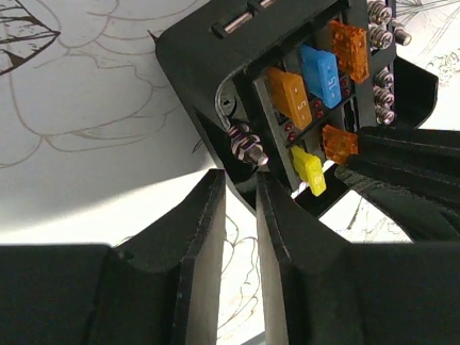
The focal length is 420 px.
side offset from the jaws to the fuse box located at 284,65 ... 18 mm to the right.
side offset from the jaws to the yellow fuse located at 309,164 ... 28 mm to the right.
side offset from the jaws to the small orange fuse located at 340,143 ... 40 mm to the right.
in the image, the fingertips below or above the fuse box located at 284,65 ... Below.
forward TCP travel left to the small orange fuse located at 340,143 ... 7 mm.
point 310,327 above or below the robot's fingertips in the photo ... Below.
